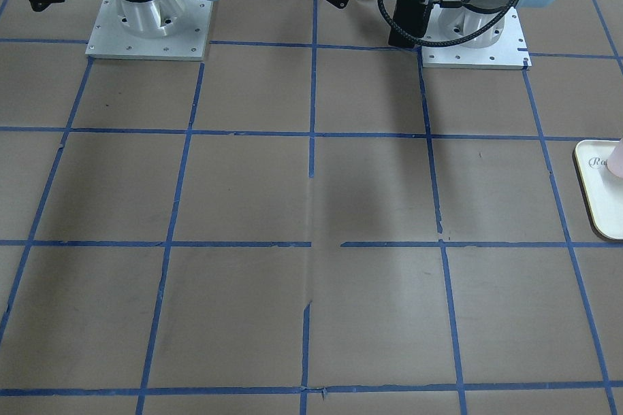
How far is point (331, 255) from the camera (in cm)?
84.1
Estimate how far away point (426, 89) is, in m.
1.043
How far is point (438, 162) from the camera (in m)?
0.948
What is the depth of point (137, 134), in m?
0.948
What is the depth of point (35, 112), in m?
0.966
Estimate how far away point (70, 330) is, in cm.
76.2
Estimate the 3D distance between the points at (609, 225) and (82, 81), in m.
1.108
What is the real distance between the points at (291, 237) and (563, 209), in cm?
52.1
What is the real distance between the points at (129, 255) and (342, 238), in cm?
37.6
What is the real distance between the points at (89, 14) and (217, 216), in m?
0.625
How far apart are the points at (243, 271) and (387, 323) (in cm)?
26.4
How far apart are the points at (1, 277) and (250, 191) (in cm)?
43.7
